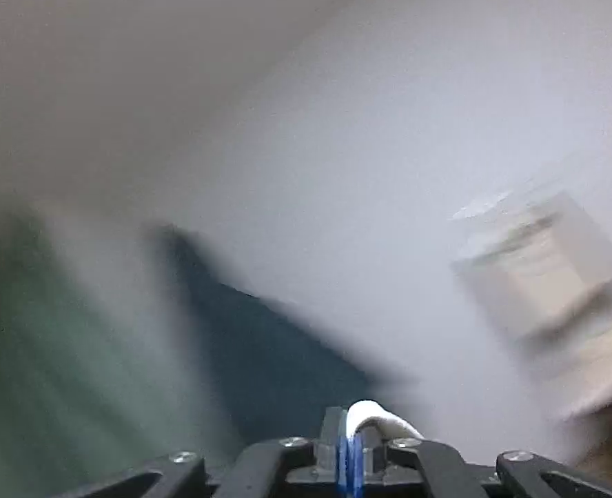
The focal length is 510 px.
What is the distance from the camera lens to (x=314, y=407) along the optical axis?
156.8cm

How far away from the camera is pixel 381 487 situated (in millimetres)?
88

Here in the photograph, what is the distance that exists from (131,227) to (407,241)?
123.7 centimetres

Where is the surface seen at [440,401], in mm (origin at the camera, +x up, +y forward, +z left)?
(-581, 1867, -513)

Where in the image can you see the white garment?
(374, 418)

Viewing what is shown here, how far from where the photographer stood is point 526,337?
179.6 cm

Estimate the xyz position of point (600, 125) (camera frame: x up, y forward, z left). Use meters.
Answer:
(0.519, 1.771, -1.150)

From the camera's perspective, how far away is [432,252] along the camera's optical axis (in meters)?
1.929

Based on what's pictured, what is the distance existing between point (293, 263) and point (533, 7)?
4.899 ft

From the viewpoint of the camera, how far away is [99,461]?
1.601 meters

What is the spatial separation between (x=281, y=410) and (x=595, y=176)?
145.6 centimetres

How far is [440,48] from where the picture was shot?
6.454 ft

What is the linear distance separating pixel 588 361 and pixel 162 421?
1370 millimetres

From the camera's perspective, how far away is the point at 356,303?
199.3 centimetres

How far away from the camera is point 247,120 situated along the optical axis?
2.178m

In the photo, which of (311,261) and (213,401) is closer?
(213,401)
